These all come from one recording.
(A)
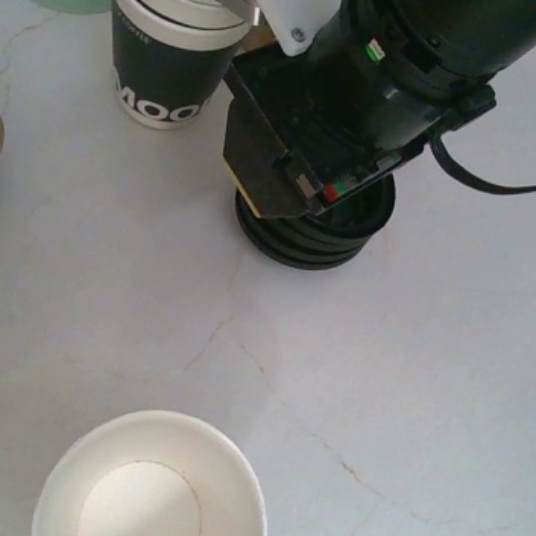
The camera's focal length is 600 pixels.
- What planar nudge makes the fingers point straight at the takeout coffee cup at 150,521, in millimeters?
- left: 61 mm / down: 179 mm
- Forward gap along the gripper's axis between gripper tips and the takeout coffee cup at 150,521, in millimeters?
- 148 mm
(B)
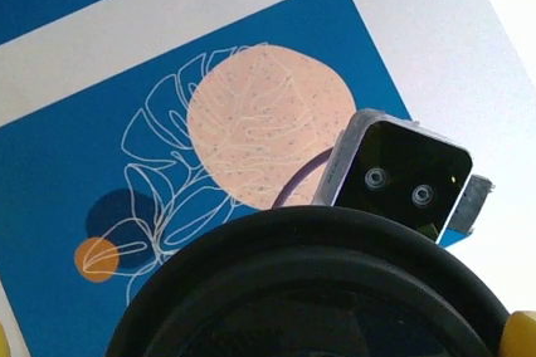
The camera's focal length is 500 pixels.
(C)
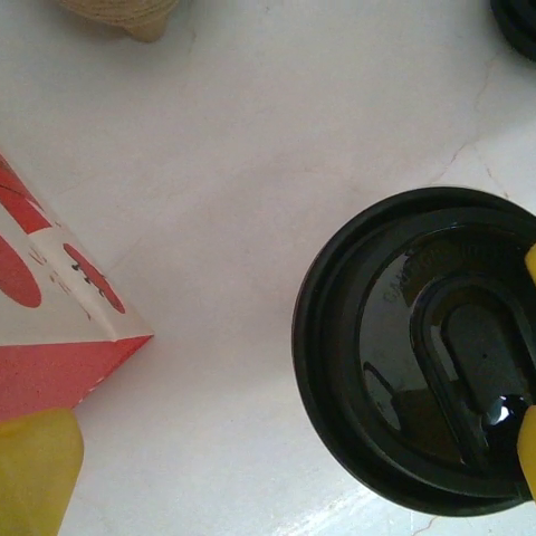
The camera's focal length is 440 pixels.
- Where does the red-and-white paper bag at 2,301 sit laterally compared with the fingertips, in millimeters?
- left: 74 mm
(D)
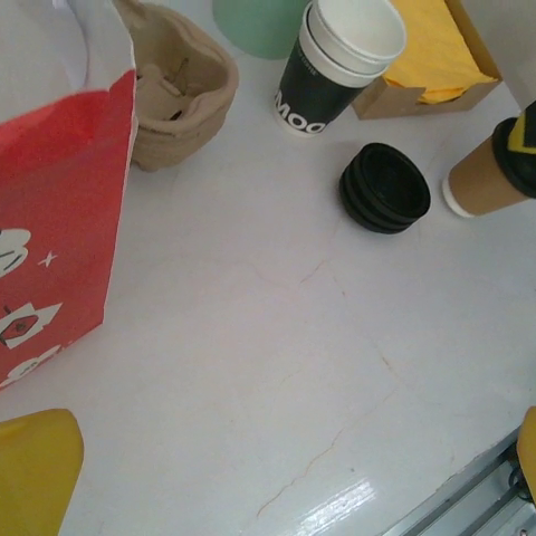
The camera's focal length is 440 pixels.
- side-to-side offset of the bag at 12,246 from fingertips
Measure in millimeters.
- left: 90 mm
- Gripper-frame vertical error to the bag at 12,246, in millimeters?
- up: 18 mm
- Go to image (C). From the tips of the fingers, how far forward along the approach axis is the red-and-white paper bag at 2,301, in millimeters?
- 24 mm
